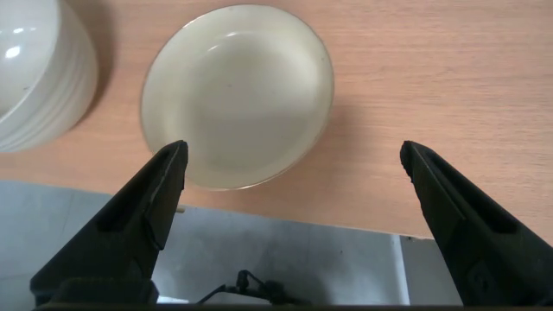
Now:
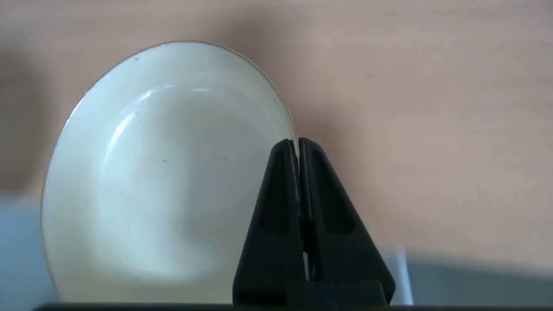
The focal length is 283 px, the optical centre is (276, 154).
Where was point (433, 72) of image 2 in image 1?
[445, 67]
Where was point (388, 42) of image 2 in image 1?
[402, 37]
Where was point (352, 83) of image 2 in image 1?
[367, 76]
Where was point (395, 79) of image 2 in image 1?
[408, 73]
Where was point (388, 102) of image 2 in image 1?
[401, 95]
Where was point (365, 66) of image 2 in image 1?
[379, 60]
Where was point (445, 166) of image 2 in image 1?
[455, 157]
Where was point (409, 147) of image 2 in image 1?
[421, 138]
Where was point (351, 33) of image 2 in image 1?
[366, 27]
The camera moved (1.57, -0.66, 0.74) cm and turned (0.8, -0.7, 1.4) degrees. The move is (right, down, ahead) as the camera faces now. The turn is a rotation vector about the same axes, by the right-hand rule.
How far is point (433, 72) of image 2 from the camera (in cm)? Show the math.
Match in image 1: (445, 67)
Lens distortion: small
Corrected for the turn = (445, 67) rotated by (-0.8, 0.7, -1.4) degrees = (447, 67)
Parallax in x = 447 - 433 = 14 px
Pixels from centre = 447 - 276 = 171 px
Depth = (focal length · move right - pixels from centre · move ahead) / parallax = (283 · 1.57 - 171 · 0.74) / 14 = (444.31 - 126.54) / 14 = 317.77 / 14 = 22.7 cm
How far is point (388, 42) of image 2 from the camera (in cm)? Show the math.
Match in image 1: (402, 37)
Lens distortion: small
Corrected for the turn = (402, 37) rotated by (-0.8, 0.7, -1.4) degrees = (403, 38)
Parallax in x = 403 - 388 = 15 px
Pixels from centre = 403 - 276 = 127 px
Depth = (focal length · move right - pixels from centre · move ahead) / parallax = (283 · 1.57 - 127 · 0.74) / 15 = (444.31 - 93.98) / 15 = 350.33 / 15 = 23.4 cm
